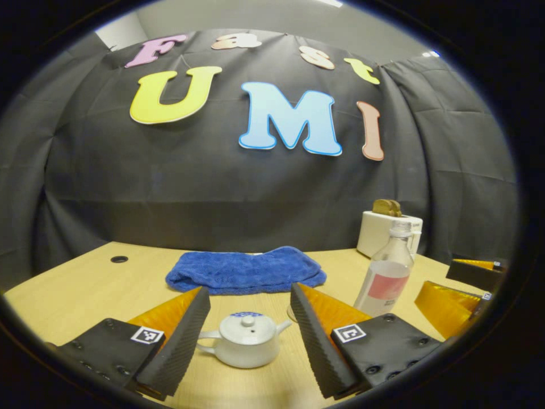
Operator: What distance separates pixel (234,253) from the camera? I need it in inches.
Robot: 18.4
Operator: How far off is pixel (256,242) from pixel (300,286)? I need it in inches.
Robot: 18.5
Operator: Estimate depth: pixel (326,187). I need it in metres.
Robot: 0.635
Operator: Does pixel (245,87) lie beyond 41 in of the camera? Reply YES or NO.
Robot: NO
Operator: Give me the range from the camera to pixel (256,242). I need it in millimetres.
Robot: 595
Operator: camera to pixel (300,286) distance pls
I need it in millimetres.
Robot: 135
